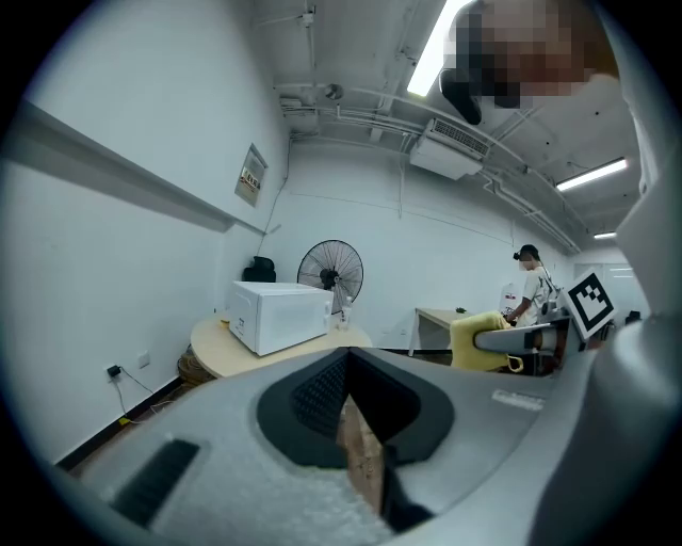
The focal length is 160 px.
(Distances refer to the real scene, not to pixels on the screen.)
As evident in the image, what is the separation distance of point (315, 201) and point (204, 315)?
193.5 centimetres

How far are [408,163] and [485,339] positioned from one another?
2.894m

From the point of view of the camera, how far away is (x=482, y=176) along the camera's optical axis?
92.06 inches

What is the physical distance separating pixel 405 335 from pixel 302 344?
202.4cm

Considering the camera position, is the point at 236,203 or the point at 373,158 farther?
the point at 373,158

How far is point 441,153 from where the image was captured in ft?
5.590

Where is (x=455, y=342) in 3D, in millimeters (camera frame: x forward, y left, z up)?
(201, -165, -108)

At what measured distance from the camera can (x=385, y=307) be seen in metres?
2.252

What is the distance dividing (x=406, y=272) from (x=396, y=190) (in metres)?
1.258

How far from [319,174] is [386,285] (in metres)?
1.901

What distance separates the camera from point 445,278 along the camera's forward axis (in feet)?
7.615

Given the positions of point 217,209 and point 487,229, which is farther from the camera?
point 487,229

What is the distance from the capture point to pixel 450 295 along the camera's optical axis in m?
2.330

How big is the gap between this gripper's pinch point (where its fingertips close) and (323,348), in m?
0.737

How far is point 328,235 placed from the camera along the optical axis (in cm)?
218.1

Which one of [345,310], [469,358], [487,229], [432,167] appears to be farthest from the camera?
[487,229]

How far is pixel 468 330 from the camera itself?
0.620 ft

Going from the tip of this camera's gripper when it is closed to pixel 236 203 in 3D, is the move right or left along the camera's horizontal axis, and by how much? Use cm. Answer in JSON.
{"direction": "left", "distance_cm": 102.6}

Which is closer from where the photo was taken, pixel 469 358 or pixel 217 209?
pixel 469 358

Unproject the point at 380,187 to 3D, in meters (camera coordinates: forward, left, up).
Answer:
(2.229, -0.543, 1.252)

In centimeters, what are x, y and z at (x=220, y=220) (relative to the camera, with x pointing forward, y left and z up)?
(128.8, 119.7, 48.5)

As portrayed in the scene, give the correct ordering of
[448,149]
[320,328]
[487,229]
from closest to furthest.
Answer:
[320,328] < [448,149] < [487,229]

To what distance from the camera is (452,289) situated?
2.332m

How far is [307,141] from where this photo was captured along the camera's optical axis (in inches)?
83.25

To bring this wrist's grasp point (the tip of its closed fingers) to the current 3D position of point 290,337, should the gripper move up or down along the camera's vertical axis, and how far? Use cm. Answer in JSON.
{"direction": "down", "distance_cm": 25.2}

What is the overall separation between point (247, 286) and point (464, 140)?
9.000 feet

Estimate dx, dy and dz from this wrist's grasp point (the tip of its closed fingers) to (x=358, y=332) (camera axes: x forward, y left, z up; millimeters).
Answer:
(934, -86, -362)
